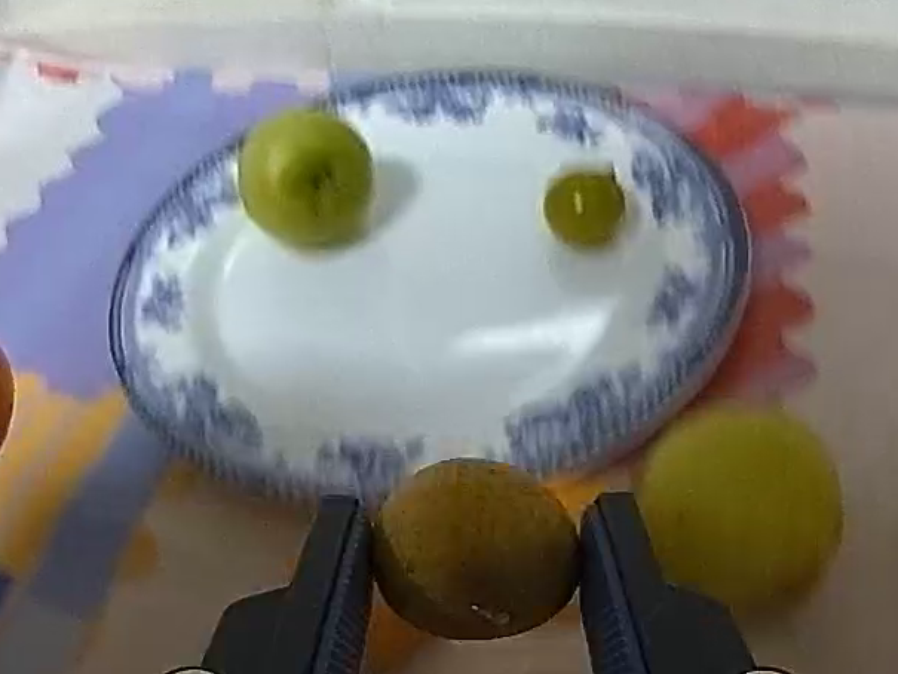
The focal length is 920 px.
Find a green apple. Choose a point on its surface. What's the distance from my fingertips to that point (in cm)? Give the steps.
Where the fingertips would meet: pixel (483, 525), depth ≈ 12.9 cm
Green apple: pixel (300, 159), depth ≈ 30.8 cm
Forward = object depth − fingertip depth = 30.8 − 12.9 = 17.9 cm
Right of the fingertips ≈ -6.1 cm
Down from the fingertips ≈ -7.5 cm
Straight-line distance = √(forward² + right² + down²) = √(17.9² + (-6.1)² + (-7.5)²) = 20.3 cm
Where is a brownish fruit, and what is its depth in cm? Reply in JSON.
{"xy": [474, 554], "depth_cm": 11.5}
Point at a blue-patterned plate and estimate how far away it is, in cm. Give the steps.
Position in the image: (457, 333)
Opposite edges: (111, 327), (749, 238)
Span in the image = √((749 − 111)² + (327 − 238)²) = 644 px
Real span ≈ 21.6 cm
Distance = focal length × real span ÷ span in the image = 920 × 21.6 ÷ 644 = 30.9 cm
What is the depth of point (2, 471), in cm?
26.5
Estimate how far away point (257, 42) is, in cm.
41.4
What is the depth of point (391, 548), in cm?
11.9
